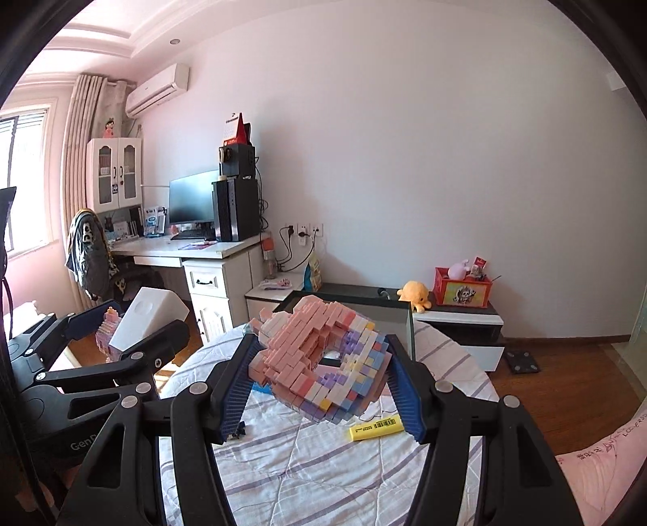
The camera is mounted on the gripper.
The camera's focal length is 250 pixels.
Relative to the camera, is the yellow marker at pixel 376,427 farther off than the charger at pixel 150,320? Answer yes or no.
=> Yes.
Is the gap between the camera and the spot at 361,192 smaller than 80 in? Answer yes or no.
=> Yes.
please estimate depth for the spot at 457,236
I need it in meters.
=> 1.363 m.
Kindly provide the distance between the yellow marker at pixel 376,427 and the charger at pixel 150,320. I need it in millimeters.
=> 292 mm.
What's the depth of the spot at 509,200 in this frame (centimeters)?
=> 118.8 cm.
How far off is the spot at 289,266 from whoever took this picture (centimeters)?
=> 170.0 cm.
